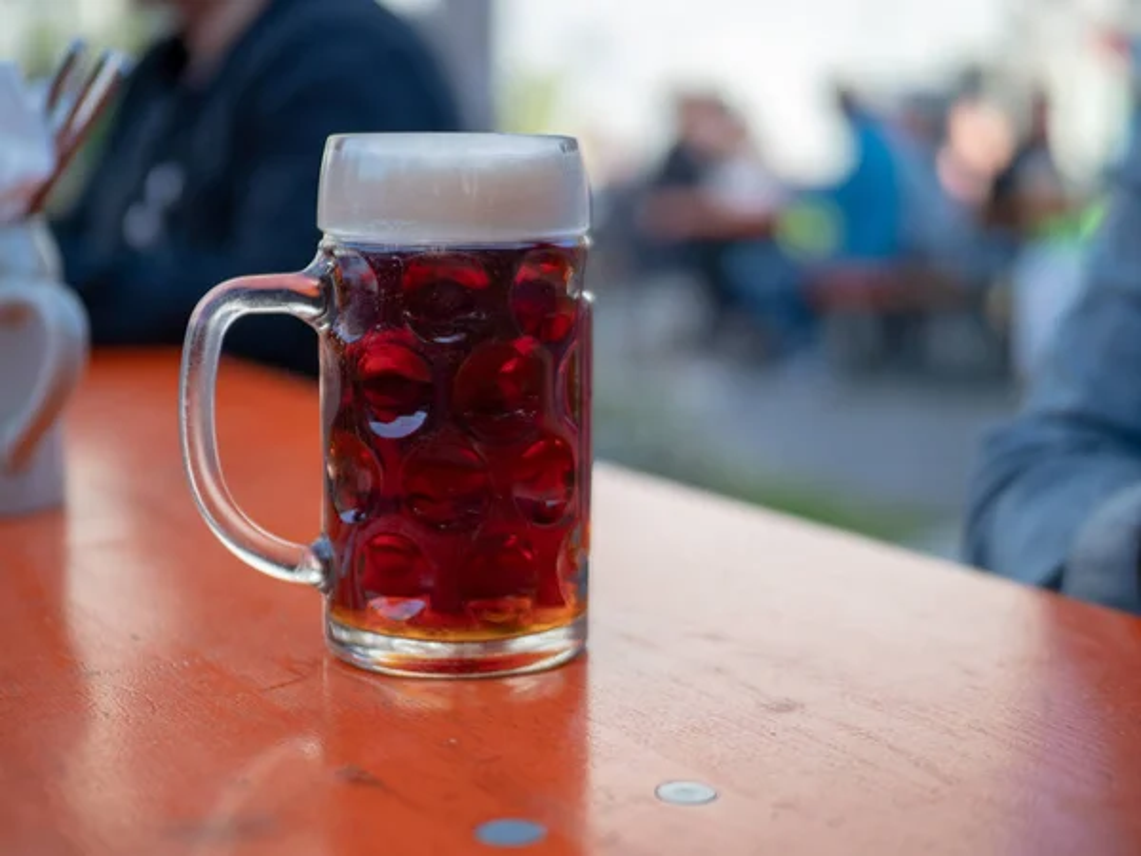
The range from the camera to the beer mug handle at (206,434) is 892 mm.
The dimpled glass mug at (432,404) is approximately 146 mm in width.
